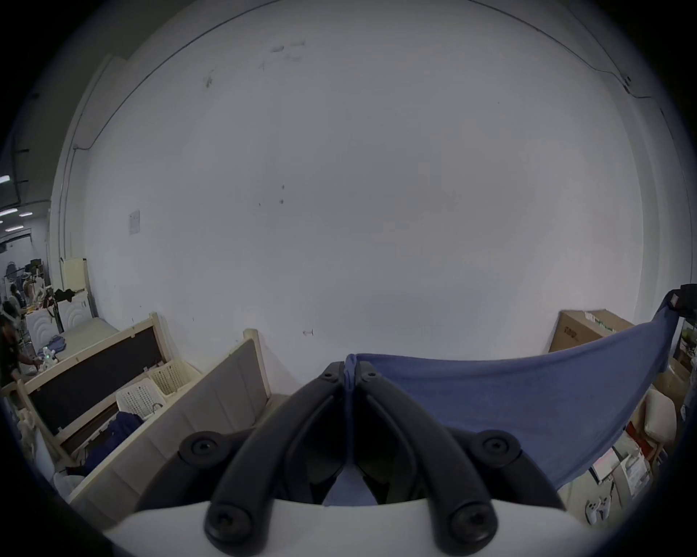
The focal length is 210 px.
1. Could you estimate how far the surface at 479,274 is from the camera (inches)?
Roughly 27.7 inches
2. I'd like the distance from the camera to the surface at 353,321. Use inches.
Roughly 31.9 inches
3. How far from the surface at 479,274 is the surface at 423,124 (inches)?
Roughly 24.3 inches
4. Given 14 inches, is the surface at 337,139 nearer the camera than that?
No
